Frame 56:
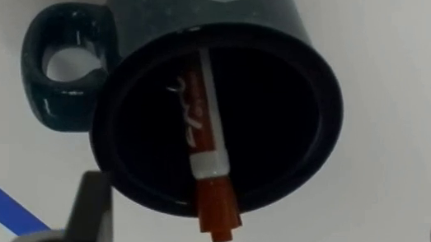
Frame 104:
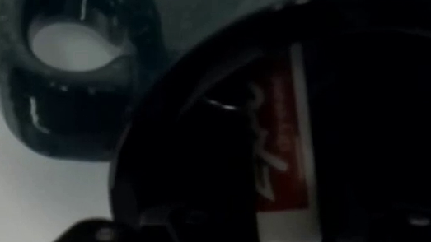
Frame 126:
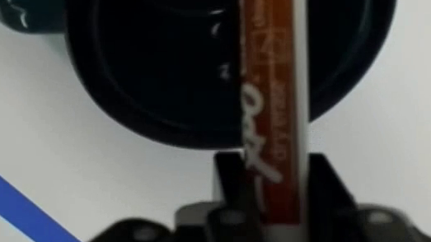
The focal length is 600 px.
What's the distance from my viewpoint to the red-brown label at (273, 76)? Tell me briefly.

About 154 millimeters.

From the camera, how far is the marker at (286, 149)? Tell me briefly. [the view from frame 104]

Estimated at 160 millimeters.

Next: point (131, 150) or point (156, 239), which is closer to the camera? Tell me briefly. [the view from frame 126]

Closer: point (156, 239)

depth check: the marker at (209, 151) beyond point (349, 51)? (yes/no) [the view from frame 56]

No.

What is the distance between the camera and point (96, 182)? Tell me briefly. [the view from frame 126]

The camera is 352 millimeters from point (96, 182).

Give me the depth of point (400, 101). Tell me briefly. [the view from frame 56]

366 millimeters.

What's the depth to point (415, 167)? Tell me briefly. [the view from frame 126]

The camera is 374 millimeters from point (415, 167).

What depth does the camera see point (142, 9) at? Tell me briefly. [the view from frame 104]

The camera is 154 millimeters from point (142, 9).

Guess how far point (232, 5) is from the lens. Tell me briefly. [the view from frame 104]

Roughly 120 millimeters.

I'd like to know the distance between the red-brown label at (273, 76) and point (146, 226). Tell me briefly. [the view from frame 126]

I'd say 55 millimeters.

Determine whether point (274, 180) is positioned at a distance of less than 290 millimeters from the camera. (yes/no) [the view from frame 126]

Yes.

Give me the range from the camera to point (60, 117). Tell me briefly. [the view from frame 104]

Estimated at 135 millimeters.

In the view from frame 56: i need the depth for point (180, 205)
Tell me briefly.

Around 268 millimeters.

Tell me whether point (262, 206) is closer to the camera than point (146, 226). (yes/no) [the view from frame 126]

No.

